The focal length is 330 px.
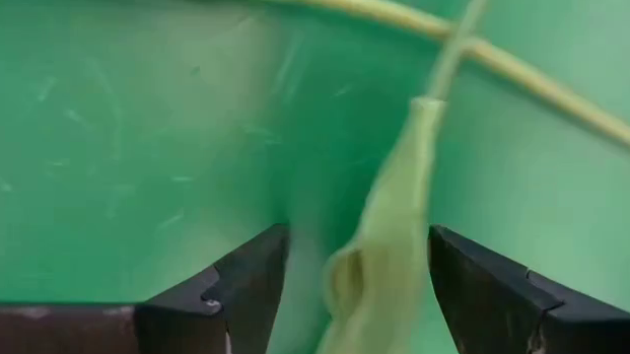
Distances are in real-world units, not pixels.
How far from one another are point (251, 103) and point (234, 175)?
23 mm

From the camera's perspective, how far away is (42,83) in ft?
0.293

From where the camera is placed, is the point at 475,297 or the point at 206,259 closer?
the point at 475,297

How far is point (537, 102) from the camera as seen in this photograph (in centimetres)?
10.3

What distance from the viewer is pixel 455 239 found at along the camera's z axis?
8.8cm

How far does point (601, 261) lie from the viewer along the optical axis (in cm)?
12.2

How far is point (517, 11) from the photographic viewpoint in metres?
0.094

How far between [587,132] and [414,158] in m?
0.061

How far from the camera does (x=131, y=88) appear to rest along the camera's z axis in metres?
0.092

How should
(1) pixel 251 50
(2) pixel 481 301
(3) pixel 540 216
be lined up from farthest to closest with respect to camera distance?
(3) pixel 540 216 → (1) pixel 251 50 → (2) pixel 481 301

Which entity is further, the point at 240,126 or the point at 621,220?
the point at 621,220

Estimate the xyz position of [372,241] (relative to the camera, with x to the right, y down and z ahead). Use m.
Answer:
(0.018, 0.020, 0.100)

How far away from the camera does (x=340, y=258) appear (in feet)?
0.344

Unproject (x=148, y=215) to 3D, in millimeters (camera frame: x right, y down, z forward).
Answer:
(-52, 12, 103)

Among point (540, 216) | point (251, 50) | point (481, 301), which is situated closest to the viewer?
point (481, 301)

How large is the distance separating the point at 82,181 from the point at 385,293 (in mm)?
99

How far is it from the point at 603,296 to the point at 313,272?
116 mm

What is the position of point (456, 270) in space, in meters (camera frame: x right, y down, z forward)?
(0.035, 0.023, 0.080)

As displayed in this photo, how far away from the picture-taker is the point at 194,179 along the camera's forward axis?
0.331ft

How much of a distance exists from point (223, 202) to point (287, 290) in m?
0.037

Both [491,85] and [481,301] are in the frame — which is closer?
[481,301]

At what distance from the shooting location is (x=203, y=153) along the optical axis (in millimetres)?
99
